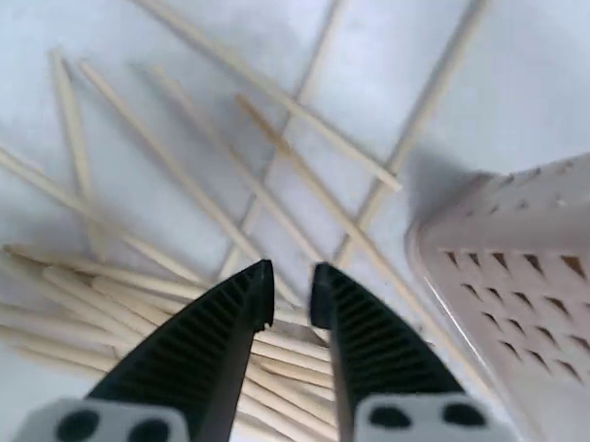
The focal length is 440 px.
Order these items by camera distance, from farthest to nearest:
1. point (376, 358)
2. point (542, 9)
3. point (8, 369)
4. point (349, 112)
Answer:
point (542, 9)
point (349, 112)
point (8, 369)
point (376, 358)

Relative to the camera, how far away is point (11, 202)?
7.11 inches

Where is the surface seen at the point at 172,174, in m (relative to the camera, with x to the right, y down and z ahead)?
(-0.055, -0.021, 0.197)

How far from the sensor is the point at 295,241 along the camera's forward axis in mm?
209

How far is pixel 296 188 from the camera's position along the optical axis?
0.211 meters

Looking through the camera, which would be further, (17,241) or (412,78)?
(412,78)

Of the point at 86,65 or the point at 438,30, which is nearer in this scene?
the point at 86,65

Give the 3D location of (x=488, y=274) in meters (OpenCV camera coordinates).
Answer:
(0.076, 0.021, 0.171)

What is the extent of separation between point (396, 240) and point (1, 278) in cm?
17.5

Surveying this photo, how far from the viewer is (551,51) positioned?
25.5 centimetres

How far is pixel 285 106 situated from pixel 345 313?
131mm

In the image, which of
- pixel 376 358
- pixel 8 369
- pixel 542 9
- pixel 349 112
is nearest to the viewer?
pixel 376 358

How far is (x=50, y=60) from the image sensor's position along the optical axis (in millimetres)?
189

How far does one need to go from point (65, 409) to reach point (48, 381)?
0.125m

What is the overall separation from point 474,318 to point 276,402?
0.327 feet

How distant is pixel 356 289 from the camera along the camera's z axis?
0.119m

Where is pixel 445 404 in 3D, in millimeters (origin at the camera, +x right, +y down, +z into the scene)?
(27, 33, 78)

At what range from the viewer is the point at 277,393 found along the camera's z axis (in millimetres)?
199

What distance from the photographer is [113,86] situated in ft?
0.637

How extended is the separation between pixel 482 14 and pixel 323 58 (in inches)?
3.95

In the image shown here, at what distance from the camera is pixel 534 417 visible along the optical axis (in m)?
0.213

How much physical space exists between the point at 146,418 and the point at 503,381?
20.1cm
